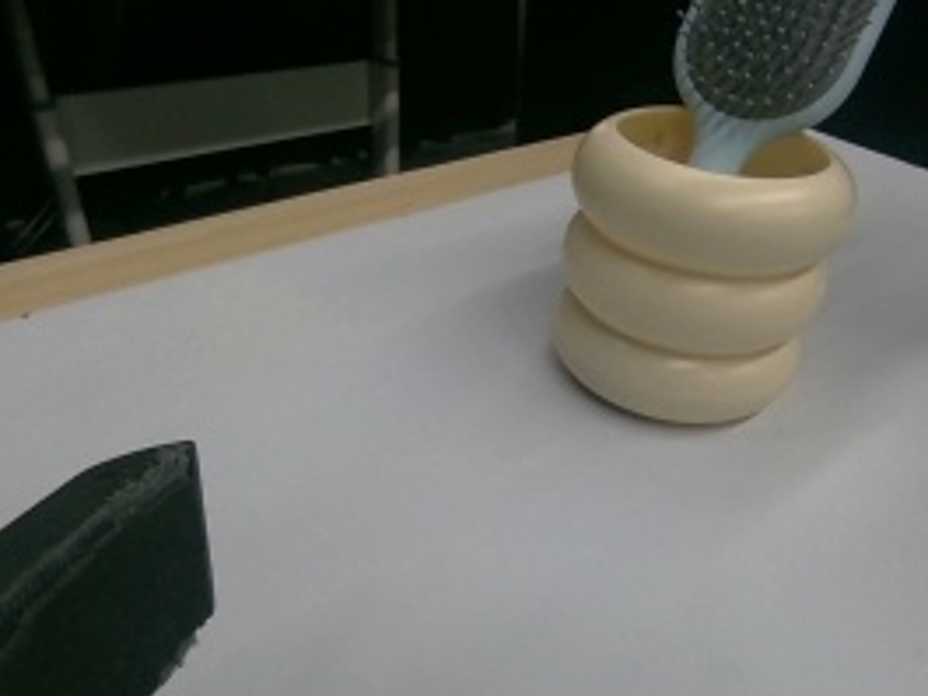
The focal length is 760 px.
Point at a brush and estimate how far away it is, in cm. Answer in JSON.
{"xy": [772, 54], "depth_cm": 26.4}
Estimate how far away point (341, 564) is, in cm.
23.4
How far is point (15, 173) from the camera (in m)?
1.390
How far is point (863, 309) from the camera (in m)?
0.398
